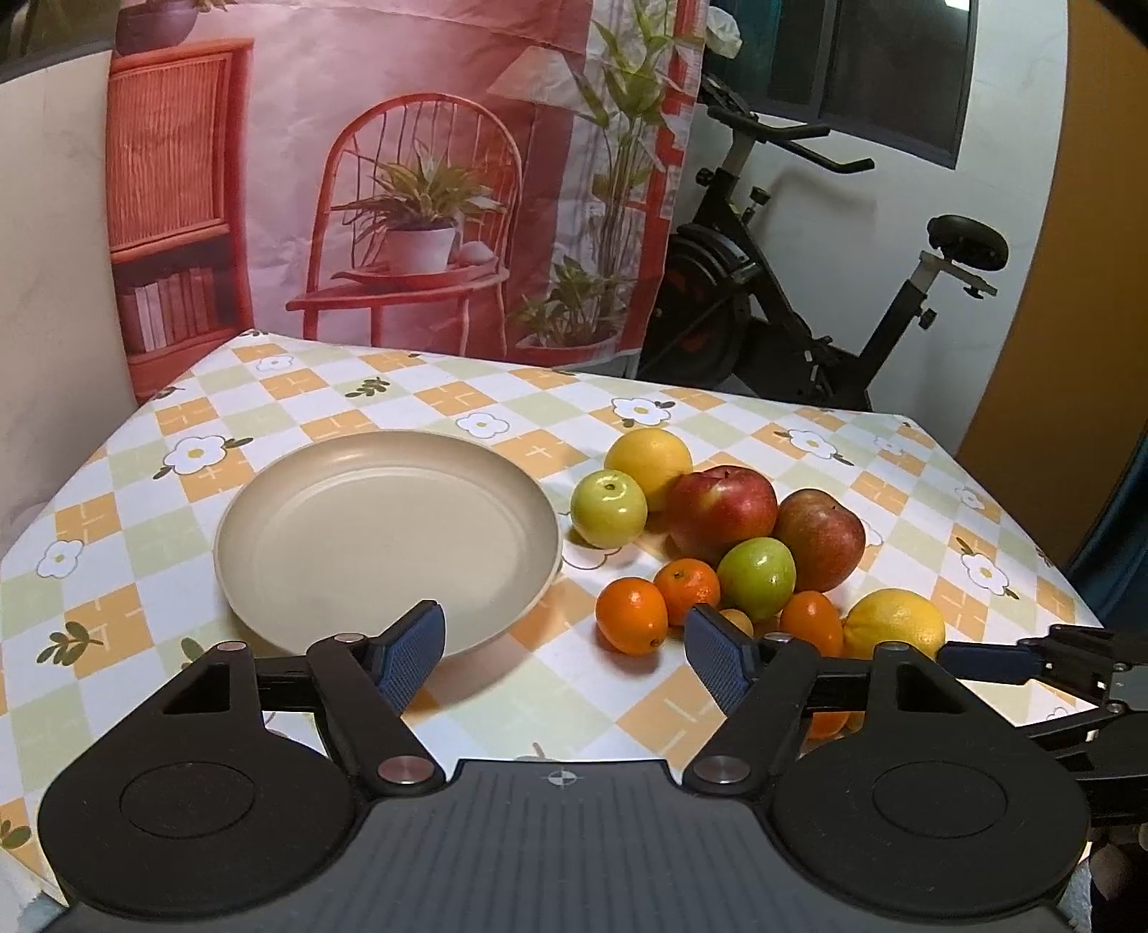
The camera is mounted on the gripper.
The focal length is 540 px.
If you measured from the camera, would the mandarin or the beige plate be closer? the mandarin
I'm about to grab the mandarin. How wide is it? 3.5 centimetres
how far is it the beige plate at [388, 532] to the mandarin at [632, 616] 15.2 centimetres
